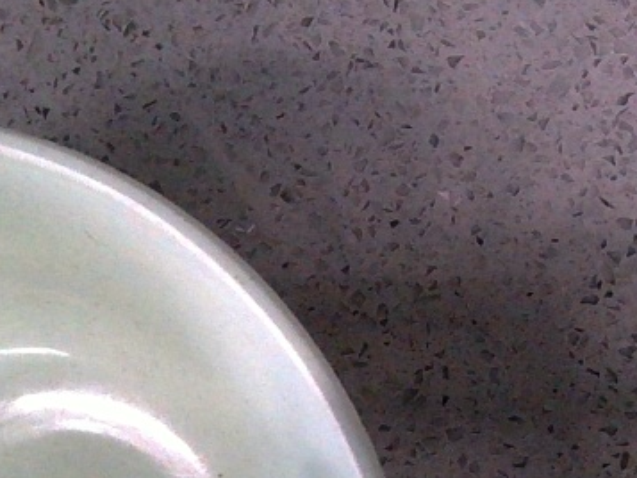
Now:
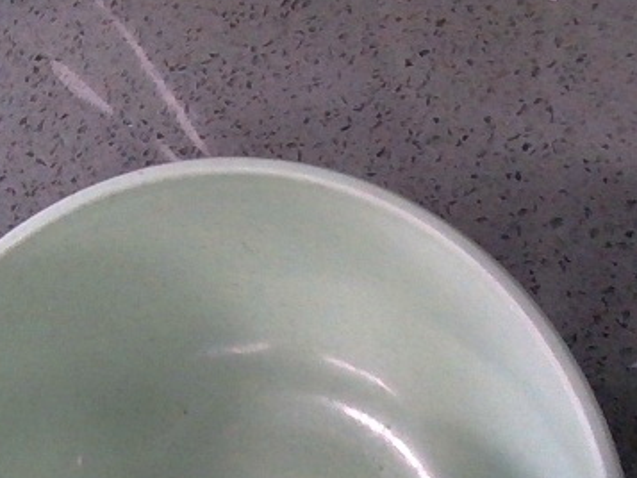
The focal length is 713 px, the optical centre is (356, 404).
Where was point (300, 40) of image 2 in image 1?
out of view
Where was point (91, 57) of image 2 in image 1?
out of view
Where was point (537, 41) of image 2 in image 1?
out of view
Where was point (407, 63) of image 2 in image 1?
out of view
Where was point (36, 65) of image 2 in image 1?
out of view
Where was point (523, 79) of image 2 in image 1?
out of view
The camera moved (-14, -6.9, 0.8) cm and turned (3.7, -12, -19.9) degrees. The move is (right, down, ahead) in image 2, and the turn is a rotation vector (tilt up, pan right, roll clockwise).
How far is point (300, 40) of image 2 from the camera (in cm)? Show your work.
Same point in image 1: out of view, so can't triangulate
Depth ~ 19.8 cm
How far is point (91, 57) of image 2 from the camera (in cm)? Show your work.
Same point in image 1: out of view, so can't triangulate
Depth ~ 21.5 cm
